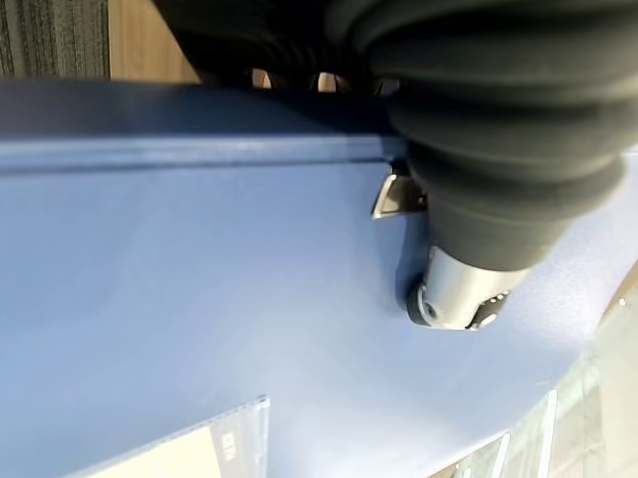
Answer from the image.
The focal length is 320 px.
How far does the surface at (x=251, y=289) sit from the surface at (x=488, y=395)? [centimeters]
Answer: 14.2
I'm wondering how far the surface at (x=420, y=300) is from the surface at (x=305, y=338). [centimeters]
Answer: 3.5
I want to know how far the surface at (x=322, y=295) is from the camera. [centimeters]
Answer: 8.4
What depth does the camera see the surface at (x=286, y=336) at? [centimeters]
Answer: 8.7
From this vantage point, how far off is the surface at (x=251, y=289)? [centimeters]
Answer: 7.8
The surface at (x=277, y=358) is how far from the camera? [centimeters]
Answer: 9.0
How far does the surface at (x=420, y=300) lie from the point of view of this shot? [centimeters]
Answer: 9.2
